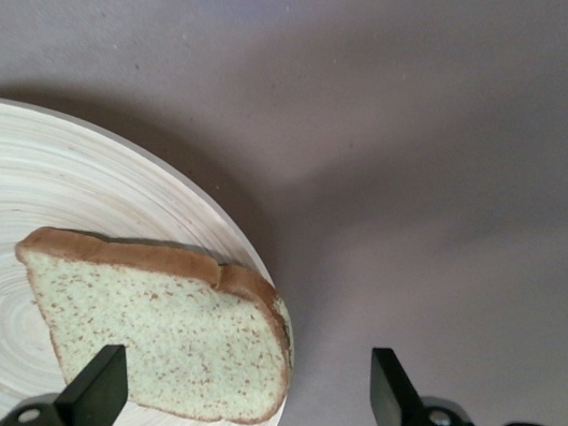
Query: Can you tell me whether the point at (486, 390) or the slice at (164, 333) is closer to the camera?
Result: The slice at (164, 333)
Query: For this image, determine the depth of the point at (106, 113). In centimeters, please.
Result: 21.3 cm
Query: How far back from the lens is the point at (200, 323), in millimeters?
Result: 204 mm
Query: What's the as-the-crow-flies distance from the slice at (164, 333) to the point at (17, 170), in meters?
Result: 0.108 m
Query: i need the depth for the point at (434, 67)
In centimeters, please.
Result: 20.5 cm
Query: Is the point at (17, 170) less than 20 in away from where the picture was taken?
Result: Yes
